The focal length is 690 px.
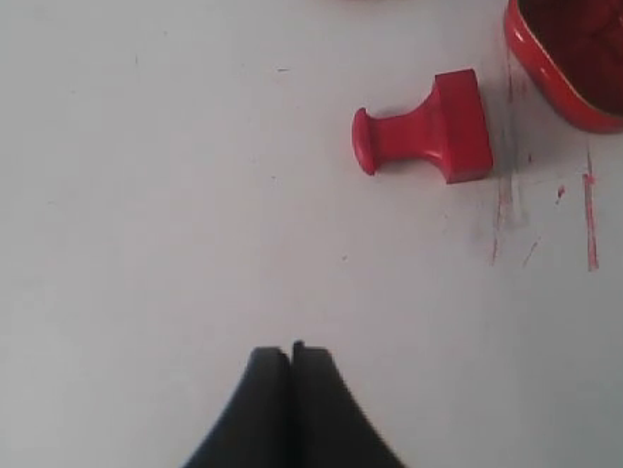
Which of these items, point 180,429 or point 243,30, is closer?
point 180,429

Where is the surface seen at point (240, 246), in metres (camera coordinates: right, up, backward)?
(-0.029, -0.005, -0.283)

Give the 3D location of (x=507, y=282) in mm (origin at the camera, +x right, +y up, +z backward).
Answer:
(79, -19, -286)

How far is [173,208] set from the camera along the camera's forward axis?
0.286 meters

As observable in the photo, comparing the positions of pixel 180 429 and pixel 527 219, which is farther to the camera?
pixel 527 219

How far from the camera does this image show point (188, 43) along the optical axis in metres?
0.303

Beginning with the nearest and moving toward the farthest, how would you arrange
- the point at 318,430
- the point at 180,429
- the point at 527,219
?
the point at 318,430, the point at 180,429, the point at 527,219

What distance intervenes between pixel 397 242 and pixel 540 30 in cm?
10.8

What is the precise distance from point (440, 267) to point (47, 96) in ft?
0.594

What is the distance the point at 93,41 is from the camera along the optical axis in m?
0.301

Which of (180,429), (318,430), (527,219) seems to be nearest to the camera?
(318,430)

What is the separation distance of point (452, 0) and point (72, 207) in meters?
0.189

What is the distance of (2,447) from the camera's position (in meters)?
0.262

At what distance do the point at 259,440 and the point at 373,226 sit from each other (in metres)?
0.206

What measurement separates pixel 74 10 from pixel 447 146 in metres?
0.174

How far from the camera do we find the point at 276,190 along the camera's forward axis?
0.290 meters

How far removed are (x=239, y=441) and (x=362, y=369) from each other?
7.61 inches

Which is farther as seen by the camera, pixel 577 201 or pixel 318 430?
pixel 577 201

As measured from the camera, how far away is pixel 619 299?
0.939 feet

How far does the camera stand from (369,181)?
0.292m

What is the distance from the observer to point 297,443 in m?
0.091

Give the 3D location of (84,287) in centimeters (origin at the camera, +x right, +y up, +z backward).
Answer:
(-9.1, -2.2, -27.6)

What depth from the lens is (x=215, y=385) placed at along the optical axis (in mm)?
270
